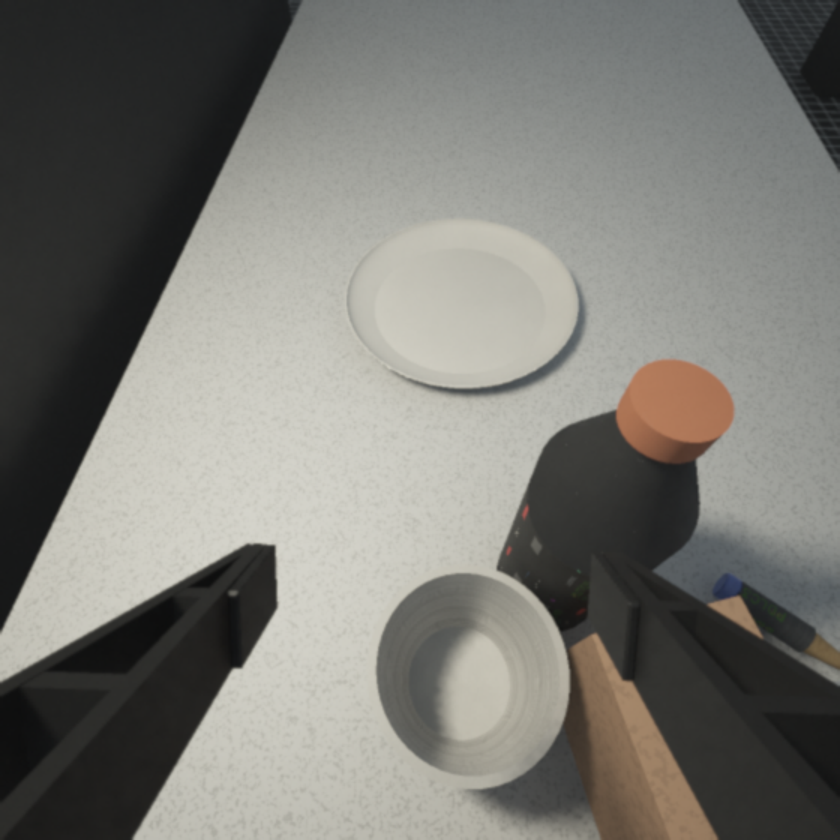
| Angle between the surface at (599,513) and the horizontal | 65° |
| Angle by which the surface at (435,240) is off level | 26° |
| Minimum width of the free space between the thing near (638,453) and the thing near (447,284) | 109 mm |
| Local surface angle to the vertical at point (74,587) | 90° |
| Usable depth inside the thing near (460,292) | 15 mm |
